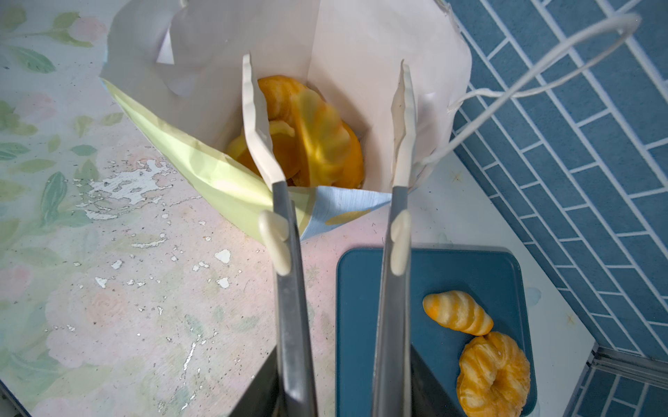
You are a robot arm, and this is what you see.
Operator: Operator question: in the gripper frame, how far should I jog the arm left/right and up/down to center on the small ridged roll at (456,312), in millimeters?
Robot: 192 mm right / 209 mm down
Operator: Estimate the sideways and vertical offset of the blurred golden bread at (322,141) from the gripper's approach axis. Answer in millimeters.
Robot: 14 mm left / 46 mm up
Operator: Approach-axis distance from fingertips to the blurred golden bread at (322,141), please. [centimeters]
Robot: approximately 17.9 cm
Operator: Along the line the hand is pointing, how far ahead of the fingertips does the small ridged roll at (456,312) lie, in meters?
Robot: approximately 0.212 m
